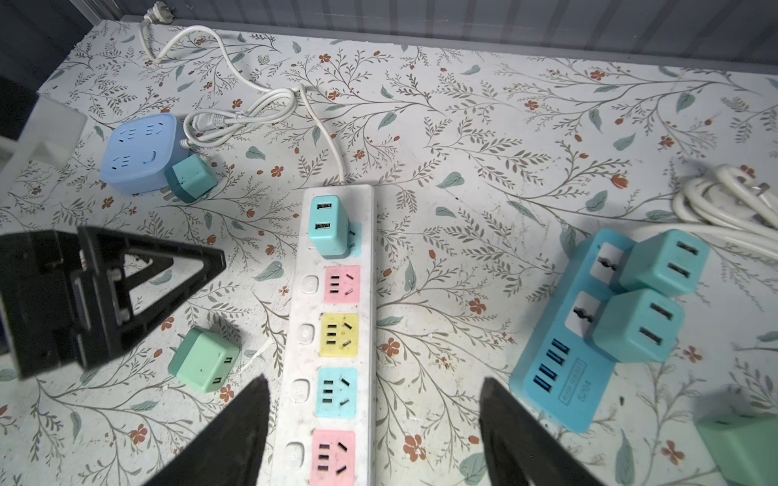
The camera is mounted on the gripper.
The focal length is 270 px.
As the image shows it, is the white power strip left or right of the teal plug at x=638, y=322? Left
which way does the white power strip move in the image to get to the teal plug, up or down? Up
